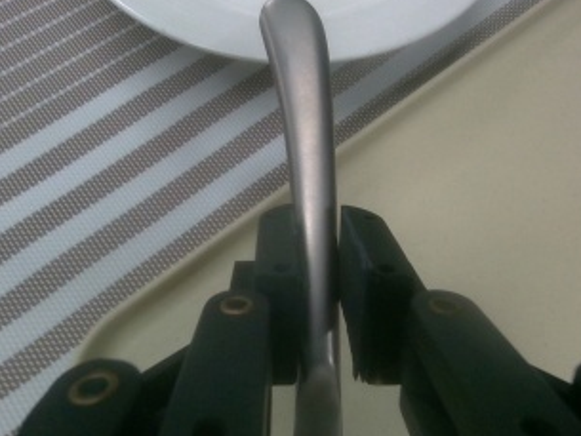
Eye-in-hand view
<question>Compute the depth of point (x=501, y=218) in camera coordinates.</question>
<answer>17.9 cm</answer>
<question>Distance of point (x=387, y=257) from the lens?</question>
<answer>7.7 cm</answer>
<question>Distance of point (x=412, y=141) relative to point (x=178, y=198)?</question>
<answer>10.5 cm</answer>
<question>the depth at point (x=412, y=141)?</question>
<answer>18.5 cm</answer>
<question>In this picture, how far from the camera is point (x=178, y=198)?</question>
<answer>17.3 cm</answer>
